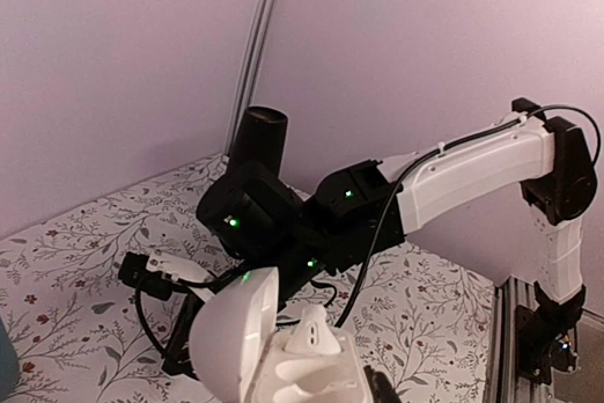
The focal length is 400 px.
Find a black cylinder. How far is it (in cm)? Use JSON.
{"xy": [260, 136], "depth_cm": 59.5}
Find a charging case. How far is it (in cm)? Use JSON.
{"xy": [296, 376], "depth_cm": 7.7}
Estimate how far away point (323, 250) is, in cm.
33.4
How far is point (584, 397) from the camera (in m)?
0.48
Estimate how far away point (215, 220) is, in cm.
30.8
